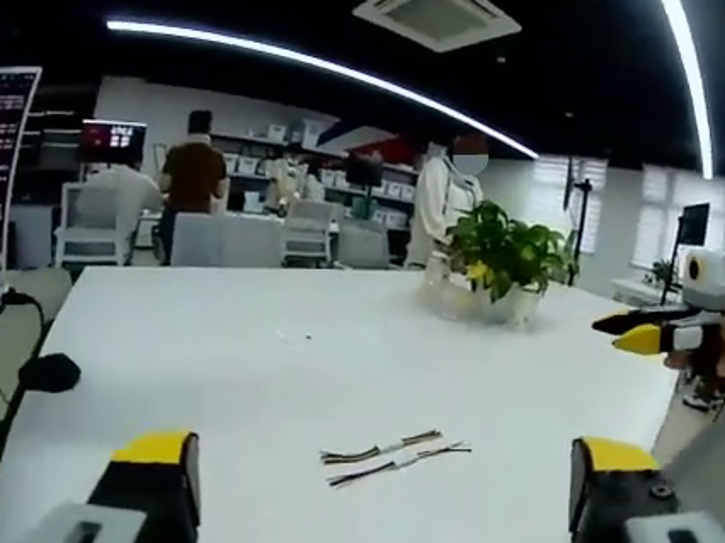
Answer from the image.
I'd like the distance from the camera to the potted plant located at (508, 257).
about 92.0 centimeters
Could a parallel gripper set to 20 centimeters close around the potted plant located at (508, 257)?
no
